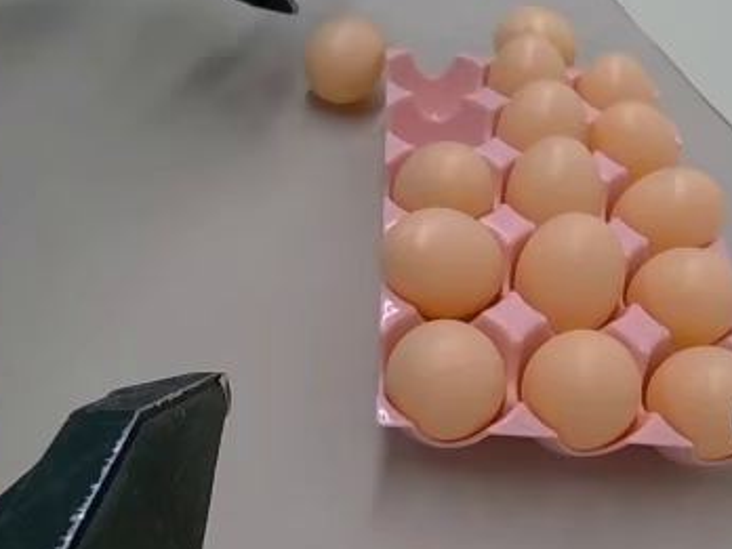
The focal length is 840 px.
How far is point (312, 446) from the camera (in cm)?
27.9
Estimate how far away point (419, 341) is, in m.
0.266
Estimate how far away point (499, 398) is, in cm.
26.4
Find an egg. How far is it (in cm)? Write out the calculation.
Position in the image: (581, 381)
Opposite edges: (544, 345), (627, 429)
Apparent size = sqrt((627 - 544)**2 + (429 - 345)**2) = 118 px
Actual size ~ 3.8 cm
Distance = focal length * actual size / apparent size = 840 * 3.8 / 118 = 27.1 cm
